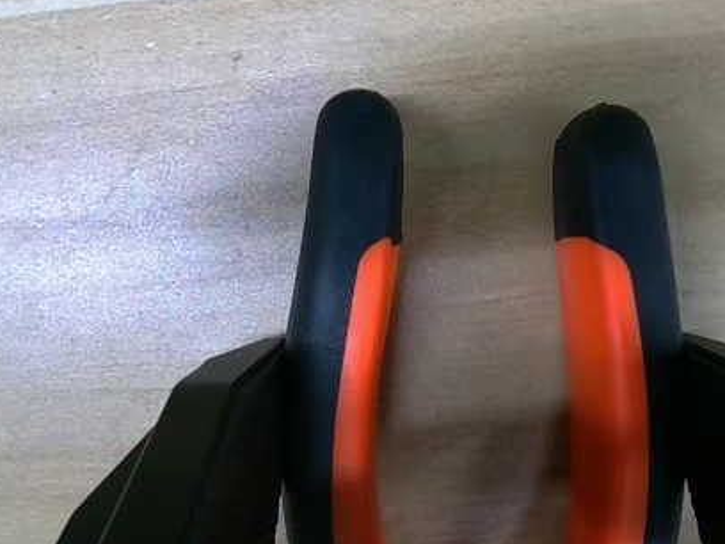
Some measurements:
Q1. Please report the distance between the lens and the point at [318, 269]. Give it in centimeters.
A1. ~9.0cm.

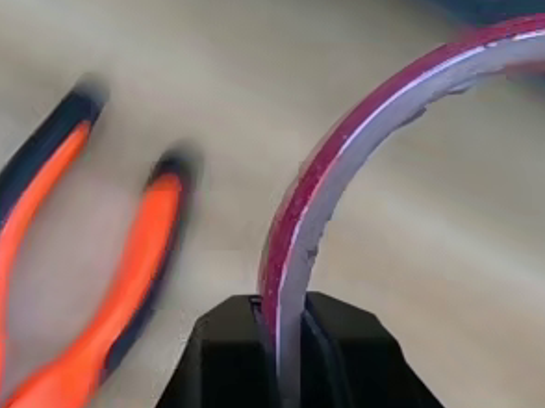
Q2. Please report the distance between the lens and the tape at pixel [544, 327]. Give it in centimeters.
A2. ~32.2cm.

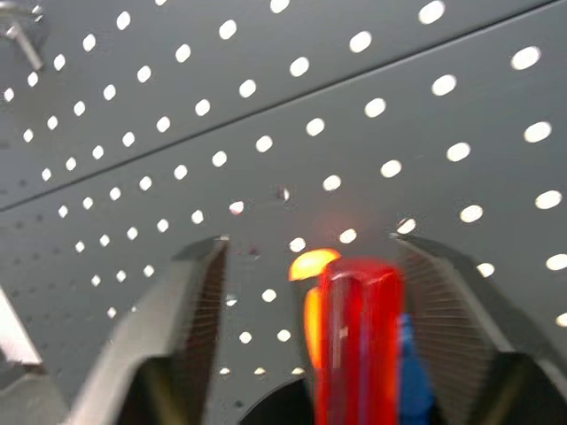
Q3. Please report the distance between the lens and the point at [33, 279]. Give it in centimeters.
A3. ~26.9cm.

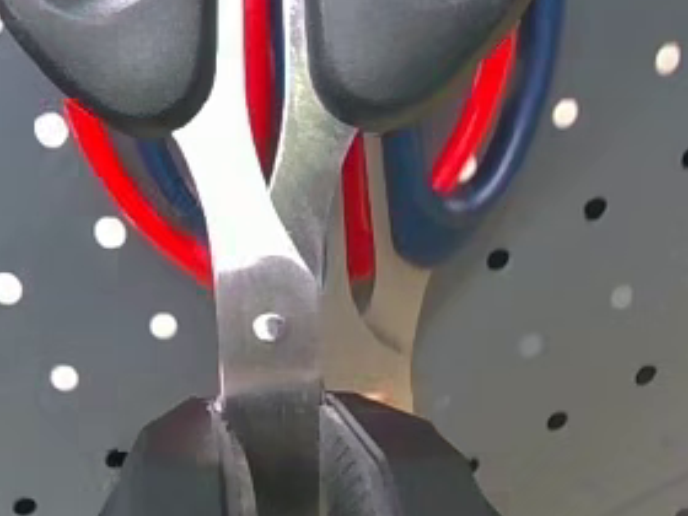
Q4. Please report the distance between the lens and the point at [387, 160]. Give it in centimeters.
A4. ~17.4cm.

